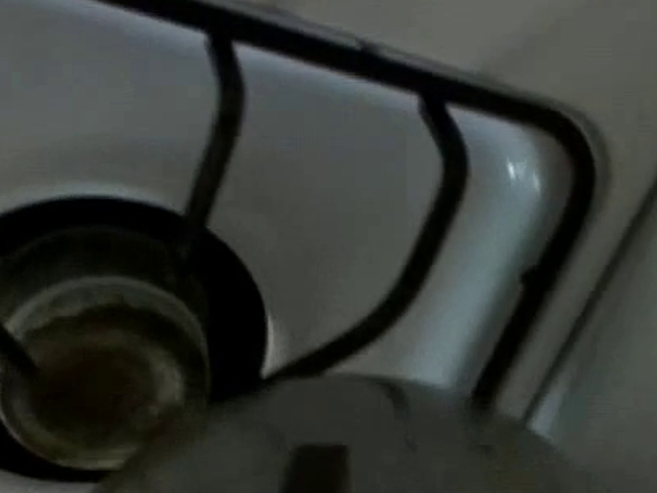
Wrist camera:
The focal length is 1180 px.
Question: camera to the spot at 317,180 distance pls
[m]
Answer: 0.334 m, roughly.

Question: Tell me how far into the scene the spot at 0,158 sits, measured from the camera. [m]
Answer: Somewhere near 0.311 m.

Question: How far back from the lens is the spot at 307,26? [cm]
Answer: Roughly 28.7 cm from the viewpoint.

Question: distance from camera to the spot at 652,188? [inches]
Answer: About 13.4 in from the camera.

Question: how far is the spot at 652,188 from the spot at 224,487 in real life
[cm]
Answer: Just about 16.7 cm.

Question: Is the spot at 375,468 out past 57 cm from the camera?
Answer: No.

